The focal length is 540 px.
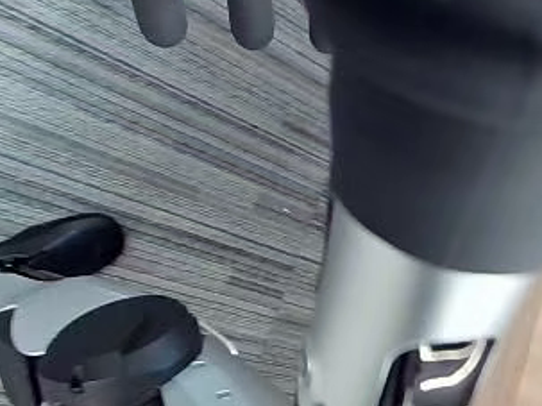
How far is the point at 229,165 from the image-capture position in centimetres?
68.4

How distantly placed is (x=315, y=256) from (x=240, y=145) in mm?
198

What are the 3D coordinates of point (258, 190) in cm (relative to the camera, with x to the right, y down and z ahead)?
(-1.6, -1.8, 71.1)

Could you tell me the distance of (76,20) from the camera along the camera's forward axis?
571 mm

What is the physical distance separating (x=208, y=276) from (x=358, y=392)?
24.56 inches

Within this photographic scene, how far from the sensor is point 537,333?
88.7 cm

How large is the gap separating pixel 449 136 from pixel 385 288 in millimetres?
22

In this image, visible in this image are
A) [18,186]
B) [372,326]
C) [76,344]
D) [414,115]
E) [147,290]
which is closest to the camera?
[414,115]

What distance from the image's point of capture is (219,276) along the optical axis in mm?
699

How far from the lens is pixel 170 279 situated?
2.189 feet

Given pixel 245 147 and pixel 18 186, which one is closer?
pixel 18 186

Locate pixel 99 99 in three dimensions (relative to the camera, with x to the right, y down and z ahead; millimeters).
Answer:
(-186, -114, 596)

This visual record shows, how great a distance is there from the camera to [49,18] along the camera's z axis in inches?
21.99

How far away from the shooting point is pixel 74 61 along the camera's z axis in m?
0.58

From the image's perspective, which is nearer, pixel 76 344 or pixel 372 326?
pixel 372 326

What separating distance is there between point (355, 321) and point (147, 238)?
59.5cm

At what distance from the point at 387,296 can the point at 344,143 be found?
18 mm

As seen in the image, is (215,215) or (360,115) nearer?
(360,115)

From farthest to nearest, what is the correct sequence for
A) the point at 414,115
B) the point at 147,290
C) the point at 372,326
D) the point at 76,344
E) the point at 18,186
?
the point at 147,290 → the point at 18,186 → the point at 76,344 → the point at 372,326 → the point at 414,115

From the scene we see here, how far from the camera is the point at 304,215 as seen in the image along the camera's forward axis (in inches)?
29.66

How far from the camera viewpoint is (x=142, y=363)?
295 mm

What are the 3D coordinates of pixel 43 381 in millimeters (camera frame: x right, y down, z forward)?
(-117, 91, 308)

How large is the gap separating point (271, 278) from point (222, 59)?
0.29 metres
